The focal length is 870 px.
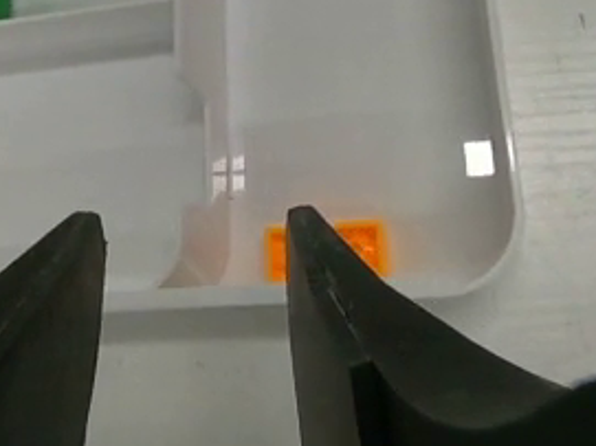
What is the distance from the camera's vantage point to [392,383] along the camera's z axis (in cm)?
7.9

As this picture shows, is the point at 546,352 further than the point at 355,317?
Yes

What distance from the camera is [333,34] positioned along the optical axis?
247 millimetres

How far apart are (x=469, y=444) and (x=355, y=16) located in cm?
21.3

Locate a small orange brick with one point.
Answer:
(357, 238)

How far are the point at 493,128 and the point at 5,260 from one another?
0.492 ft

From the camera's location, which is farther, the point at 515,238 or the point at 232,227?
the point at 232,227

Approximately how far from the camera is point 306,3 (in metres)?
0.250

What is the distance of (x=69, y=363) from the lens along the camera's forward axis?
11.5cm

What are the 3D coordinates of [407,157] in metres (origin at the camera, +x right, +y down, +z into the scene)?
(0.029, -0.018, 0.239)

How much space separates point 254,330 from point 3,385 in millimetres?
166

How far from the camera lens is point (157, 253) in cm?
25.2

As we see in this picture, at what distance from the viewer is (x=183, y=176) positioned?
0.253 meters

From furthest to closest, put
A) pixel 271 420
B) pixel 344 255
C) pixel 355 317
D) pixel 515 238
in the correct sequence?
pixel 271 420 > pixel 515 238 > pixel 344 255 > pixel 355 317

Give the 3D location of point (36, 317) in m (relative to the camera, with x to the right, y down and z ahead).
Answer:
(-0.029, 0.010, 0.097)

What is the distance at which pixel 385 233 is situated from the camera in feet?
0.763

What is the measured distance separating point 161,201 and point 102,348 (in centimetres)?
4.7

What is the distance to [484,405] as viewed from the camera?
0.236 ft
